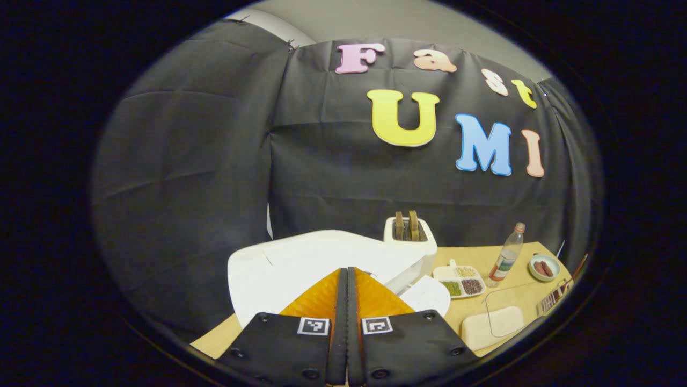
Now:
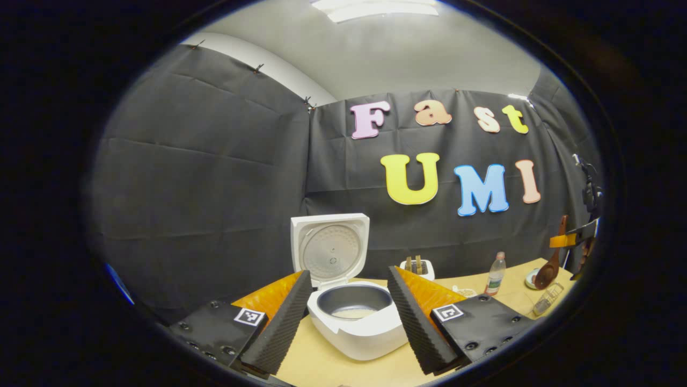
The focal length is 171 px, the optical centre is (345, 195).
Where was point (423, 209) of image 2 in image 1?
[415, 155]
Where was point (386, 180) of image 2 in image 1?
[372, 114]
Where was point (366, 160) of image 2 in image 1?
[350, 93]
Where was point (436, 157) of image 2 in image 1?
[435, 98]
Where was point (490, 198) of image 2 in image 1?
[493, 157]
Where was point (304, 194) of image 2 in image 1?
[269, 129]
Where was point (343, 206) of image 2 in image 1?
[316, 143]
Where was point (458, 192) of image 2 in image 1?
[458, 141]
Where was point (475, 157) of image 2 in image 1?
[480, 111]
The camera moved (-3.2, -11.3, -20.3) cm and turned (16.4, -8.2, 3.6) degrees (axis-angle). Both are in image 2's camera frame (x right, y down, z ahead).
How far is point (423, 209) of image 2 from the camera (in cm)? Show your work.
Match in image 1: (415, 155)
Lens distortion: too large to triangulate
Depth by eye ≈ 88.3 cm
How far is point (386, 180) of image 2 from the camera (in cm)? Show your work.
Match in image 1: (372, 114)
Lens distortion: too large to triangulate
Depth by eye ≈ 99.5 cm
